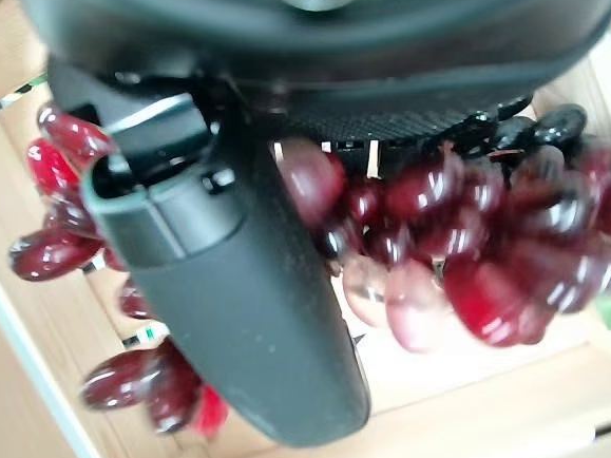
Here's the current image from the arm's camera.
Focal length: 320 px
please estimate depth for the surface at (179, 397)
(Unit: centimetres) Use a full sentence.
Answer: The surface at (179, 397) sits 8.9 centimetres from the camera.
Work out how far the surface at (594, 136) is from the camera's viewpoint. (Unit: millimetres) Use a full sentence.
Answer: The surface at (594, 136) lies at roughly 116 millimetres from the camera.
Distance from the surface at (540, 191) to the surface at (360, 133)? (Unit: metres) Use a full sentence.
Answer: Taking depth into account, the surface at (360, 133) and the surface at (540, 191) are 0.067 metres apart.
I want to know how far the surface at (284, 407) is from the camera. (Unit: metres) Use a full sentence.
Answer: Measured from the camera, the surface at (284, 407) is 0.075 metres away.
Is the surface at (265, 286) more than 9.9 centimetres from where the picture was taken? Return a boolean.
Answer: False
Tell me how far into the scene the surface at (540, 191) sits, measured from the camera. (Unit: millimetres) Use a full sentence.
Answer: The depth of the surface at (540, 191) is 100 millimetres.
